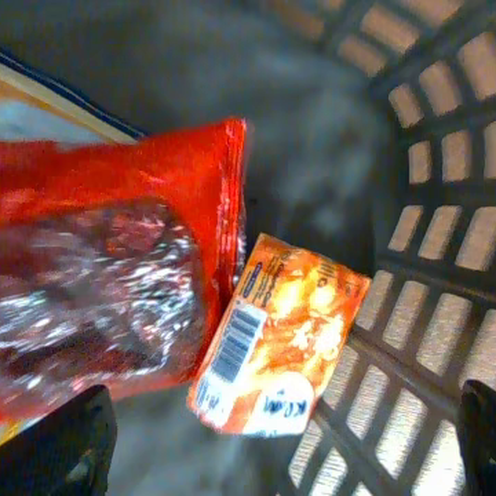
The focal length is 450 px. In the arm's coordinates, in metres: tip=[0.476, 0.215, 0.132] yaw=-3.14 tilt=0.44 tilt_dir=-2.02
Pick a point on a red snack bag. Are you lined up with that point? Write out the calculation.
Red snack bag: pixel (44, 256)
Spot straight below the gripper: (248, 331)
Gap right in the image ≈ -0.066 m
Gap up in the image ≈ 0.027 m
Image right, in the arm's axes = (cos(yaw), sin(yaw)) = (cos(-3.14), sin(-3.14)) = (-1.000, -0.002)
Image up, in the arm's axes = (-sin(yaw), cos(yaw)) = (0.002, -1.000)
Move = gap right × image right + gap up × image up = -0.066 × (-1.000, -0.002) + 0.027 × (0.002, -1.000) = (0.066, -0.027) m
Target = tip + move = (0.476, 0.215) + (0.066, -0.027) = (0.542, 0.188) m
Distance to move = √(0.066² + (-0.027)²) = 0.071 m
Lined up (within 0.02 m)? 0.071 ≥ 0.02, so no
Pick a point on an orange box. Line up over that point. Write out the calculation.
Orange box: pixel (290, 316)
Spot straight below the gripper: (248, 331)
Gap right in the image ≈ 0.015 m
Gap up in the image ≈ 0.005 m
Image right, in the arm's axes = (cos(yaw), sin(yaw)) = (cos(-3.14), sin(-3.14)) = (-1.000, -0.002)
Image up, in the arm's axes = (-sin(yaw), cos(yaw)) = (0.002, -1.000)
Move = gap right × image right + gap up × image up = 0.015 × (-1.000, -0.002) + 0.005 × (0.002, -1.000) = (-0.015, -0.005) m
Target = tip + move = (0.476, 0.215) + (-0.015, -0.005) = (0.461, 0.210) m
Distance to move = √((-0.015)² + (-0.005)²) = 0.016 m
Lined up before moving (within 0.02 m)? 0.016 < 0.02, so yes
